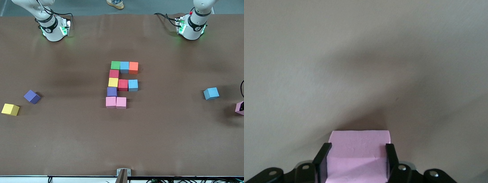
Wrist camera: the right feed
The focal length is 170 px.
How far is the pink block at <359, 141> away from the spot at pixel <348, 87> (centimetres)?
I get 6.1 centimetres.
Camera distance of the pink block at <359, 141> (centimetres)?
It's about 15.9 centimetres away.
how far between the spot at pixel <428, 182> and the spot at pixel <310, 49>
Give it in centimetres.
approx 16.2 centimetres
